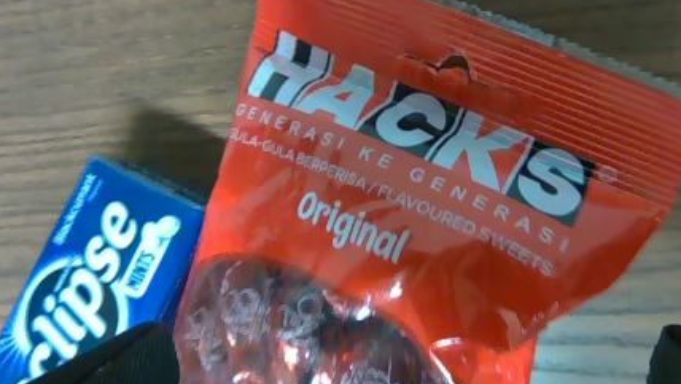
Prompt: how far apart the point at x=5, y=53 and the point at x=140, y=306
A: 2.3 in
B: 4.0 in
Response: B

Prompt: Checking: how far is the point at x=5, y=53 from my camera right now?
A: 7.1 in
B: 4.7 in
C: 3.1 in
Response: A

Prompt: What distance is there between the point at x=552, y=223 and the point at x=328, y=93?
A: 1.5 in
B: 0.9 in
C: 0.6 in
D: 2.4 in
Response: D

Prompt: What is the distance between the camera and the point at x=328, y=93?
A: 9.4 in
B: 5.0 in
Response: B

